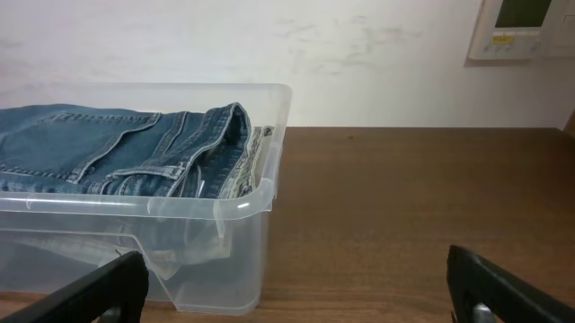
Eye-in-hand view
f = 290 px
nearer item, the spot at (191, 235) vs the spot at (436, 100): the spot at (191, 235)
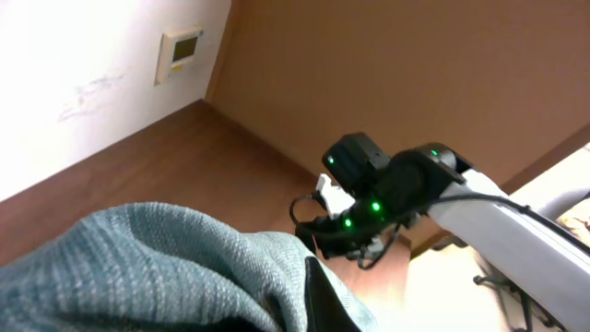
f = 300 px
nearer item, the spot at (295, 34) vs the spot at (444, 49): the spot at (444, 49)
